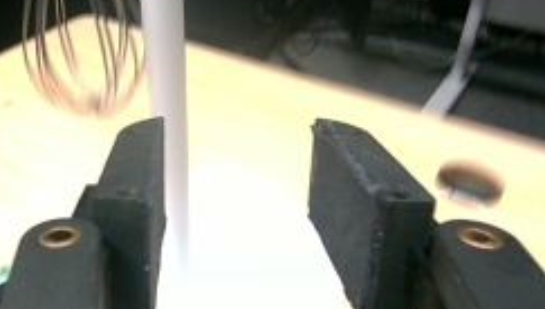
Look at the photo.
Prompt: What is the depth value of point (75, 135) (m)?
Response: It's 0.456 meters away.

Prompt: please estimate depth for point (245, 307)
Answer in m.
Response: Roughly 0.314 meters.

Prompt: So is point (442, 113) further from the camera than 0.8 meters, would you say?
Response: yes

